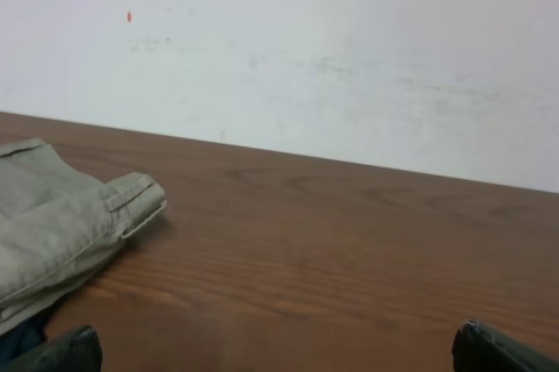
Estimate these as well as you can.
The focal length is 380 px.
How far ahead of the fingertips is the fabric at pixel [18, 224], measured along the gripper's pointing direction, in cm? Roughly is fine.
Approximately 16 cm.

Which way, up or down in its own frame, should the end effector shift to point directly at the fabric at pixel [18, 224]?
Down.

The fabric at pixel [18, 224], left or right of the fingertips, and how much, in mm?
Left 182 mm.

